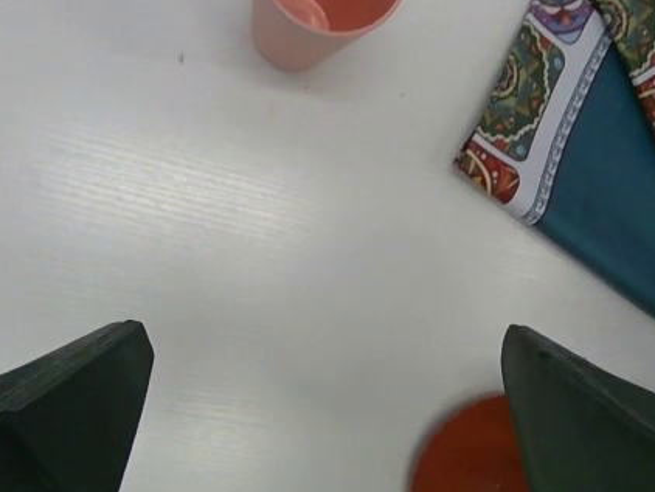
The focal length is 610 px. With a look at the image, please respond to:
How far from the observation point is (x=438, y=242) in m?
0.48

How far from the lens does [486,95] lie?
0.49 m

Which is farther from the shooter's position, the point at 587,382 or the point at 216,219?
the point at 216,219

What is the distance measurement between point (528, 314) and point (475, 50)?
22.0cm

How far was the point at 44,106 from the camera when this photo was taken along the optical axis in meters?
0.42

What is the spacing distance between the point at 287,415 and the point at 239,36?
0.927 feet

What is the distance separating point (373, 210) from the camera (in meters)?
0.47

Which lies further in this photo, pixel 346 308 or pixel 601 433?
pixel 346 308

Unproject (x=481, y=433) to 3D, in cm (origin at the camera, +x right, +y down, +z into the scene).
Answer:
(12.7, 15.4, 49.1)

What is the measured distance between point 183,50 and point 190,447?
28.7 cm

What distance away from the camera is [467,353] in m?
0.49

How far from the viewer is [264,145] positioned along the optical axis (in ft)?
1.48

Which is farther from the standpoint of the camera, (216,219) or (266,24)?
(216,219)

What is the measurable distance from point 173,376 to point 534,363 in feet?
1.18

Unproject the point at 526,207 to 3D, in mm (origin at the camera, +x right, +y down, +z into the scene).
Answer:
(159, -31, 482)

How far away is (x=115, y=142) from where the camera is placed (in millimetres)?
429

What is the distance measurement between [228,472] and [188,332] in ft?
0.36

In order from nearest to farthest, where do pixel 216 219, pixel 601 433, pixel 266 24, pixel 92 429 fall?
pixel 601 433 < pixel 92 429 < pixel 266 24 < pixel 216 219

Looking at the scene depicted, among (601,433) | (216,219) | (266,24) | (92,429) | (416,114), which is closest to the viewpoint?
(601,433)

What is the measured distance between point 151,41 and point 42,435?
38.4 centimetres

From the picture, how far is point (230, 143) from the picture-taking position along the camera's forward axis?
1.465 feet

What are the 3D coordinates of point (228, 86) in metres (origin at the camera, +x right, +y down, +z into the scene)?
(-0.071, -0.116, 0.446)

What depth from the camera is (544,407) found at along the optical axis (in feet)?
0.38
